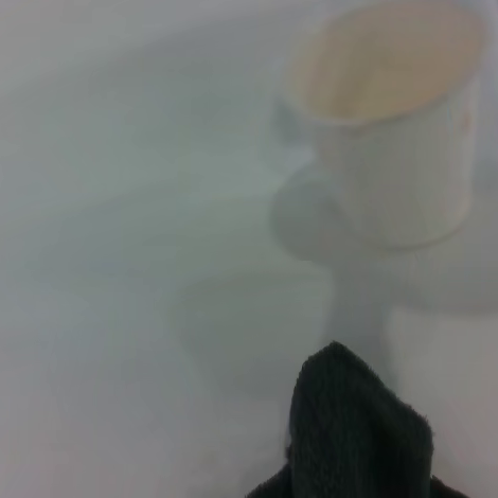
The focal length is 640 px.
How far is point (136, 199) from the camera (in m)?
0.359
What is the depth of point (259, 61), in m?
0.402
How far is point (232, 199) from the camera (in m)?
0.332
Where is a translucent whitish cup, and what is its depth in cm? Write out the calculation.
Location: (390, 117)
Opposite edges: (303, 112), (474, 128)
Span in the image = √((474 - 303)² + (128 - 112)²) = 172 px
Actual span ≈ 6.1 cm
Distance from the camera = focal length · actual span / span in the image = 640 · 6.1 / 172 = 22.7 cm
